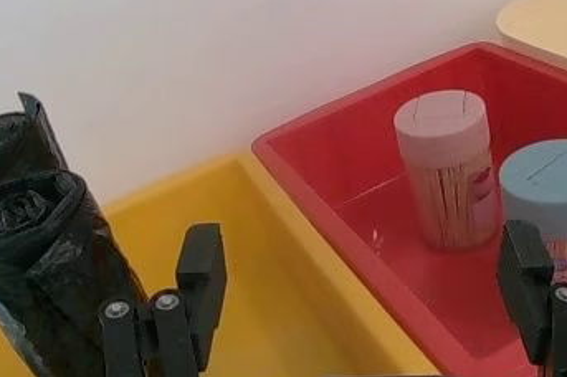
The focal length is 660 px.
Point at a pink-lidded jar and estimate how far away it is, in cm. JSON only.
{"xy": [443, 126], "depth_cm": 34.1}
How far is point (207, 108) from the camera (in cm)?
45.4
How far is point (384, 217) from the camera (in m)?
0.43
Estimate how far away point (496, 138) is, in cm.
45.8
